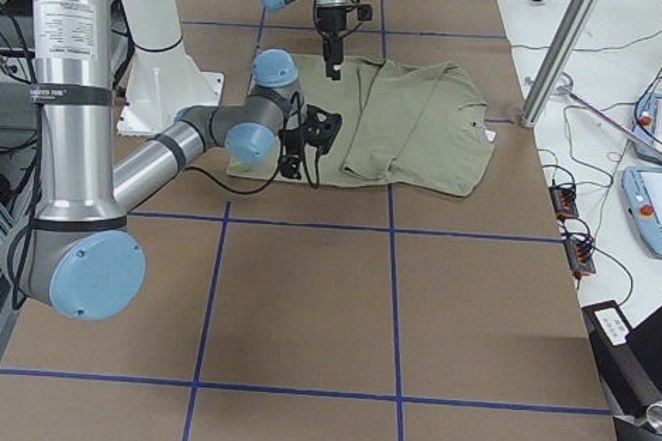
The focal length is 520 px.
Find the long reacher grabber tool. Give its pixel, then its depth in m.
(565, 89), 1.679 m
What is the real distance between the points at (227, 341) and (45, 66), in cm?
64.2
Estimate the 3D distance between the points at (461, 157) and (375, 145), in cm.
22.7
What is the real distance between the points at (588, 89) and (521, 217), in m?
0.740
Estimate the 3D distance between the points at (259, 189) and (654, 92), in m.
1.317
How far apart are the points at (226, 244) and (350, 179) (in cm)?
35.8
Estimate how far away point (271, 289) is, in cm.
114.2
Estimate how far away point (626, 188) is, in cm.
141.1
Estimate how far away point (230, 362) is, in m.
1.047
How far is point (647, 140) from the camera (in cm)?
151.1
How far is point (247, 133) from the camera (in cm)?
87.0
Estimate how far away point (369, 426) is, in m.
0.977
